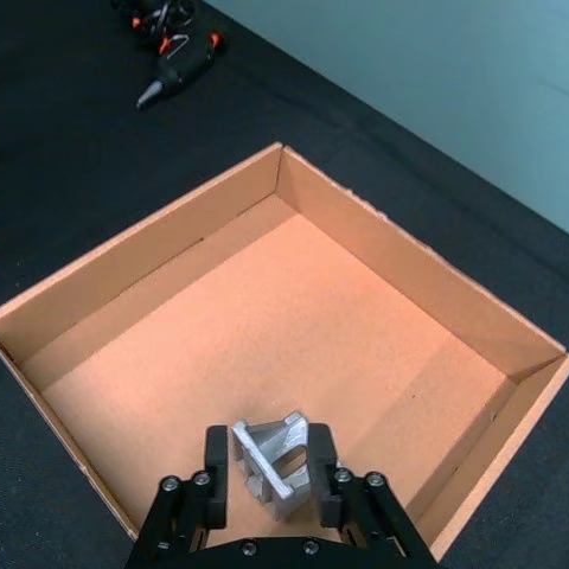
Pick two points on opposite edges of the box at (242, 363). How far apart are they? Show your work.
Real size: about 20.3 cm
Edge pixels: (90, 252), (462, 525)
Apparent size = sqrt((462 - 90)^2 + (525 - 252)^2) = 461 px
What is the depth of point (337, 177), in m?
0.341
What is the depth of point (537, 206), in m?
0.605
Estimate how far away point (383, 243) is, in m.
0.275
